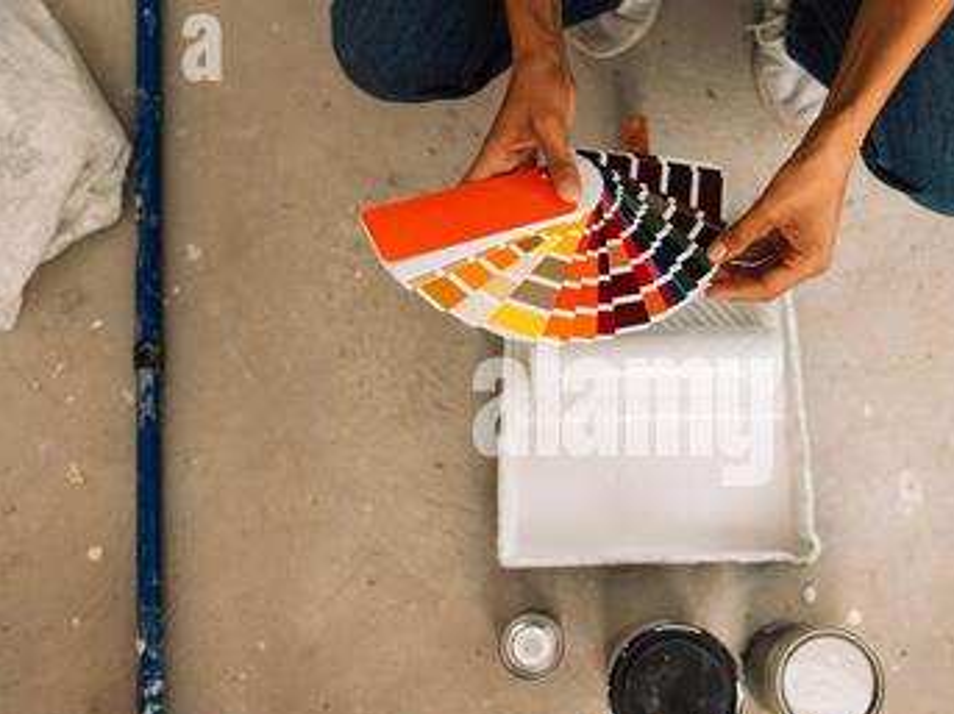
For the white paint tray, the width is 28 centimeters.
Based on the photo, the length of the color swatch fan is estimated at 24 centimeters.
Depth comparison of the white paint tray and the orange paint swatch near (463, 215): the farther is the white paint tray.
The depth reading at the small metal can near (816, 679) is 134 centimeters.
